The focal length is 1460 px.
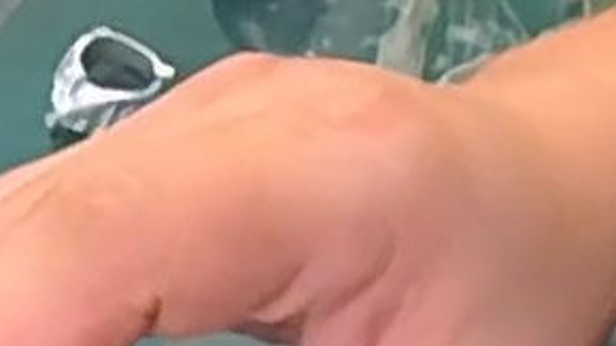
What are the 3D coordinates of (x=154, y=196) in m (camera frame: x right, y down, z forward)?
(-0.017, 0.003, 0.166)

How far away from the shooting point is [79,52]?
336mm

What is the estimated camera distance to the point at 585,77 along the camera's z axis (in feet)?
0.795

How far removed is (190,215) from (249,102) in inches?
1.03

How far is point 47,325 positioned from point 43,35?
0.202 m

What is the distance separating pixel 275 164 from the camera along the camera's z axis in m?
0.176

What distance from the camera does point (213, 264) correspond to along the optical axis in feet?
0.550

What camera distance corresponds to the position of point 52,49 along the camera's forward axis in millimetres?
351

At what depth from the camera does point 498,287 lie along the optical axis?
0.199 meters

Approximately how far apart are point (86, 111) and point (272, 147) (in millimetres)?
160

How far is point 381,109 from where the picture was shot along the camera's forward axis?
0.611ft

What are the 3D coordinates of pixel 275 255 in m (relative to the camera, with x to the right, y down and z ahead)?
(-0.004, 0.010, 0.173)

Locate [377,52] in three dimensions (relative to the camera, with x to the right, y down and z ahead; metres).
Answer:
(0.017, -0.029, 0.351)

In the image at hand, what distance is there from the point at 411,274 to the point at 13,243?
52 millimetres

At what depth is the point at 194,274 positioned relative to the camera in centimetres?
16.6

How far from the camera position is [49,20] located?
0.354 meters
